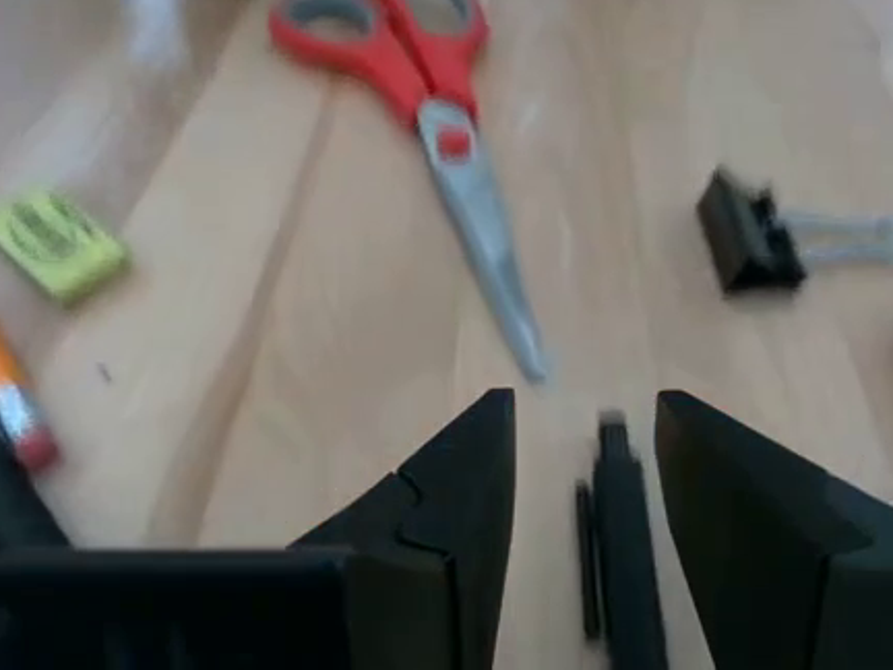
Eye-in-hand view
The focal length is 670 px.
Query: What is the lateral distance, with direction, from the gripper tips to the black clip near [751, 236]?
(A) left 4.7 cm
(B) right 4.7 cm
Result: (B)
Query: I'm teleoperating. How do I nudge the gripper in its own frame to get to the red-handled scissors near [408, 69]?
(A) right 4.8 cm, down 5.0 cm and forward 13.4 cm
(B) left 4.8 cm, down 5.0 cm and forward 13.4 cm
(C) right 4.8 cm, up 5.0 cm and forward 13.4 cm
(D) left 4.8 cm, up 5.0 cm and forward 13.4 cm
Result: (D)
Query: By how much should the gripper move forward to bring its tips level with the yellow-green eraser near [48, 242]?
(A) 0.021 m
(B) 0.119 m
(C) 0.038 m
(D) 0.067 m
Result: (D)
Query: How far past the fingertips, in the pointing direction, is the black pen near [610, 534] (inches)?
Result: 0.2 in
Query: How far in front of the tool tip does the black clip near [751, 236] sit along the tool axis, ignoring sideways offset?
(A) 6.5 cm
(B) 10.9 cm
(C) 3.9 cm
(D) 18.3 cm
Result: (A)
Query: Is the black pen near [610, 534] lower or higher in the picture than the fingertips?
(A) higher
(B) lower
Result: (B)
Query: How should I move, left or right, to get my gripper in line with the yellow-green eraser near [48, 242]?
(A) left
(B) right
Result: (A)
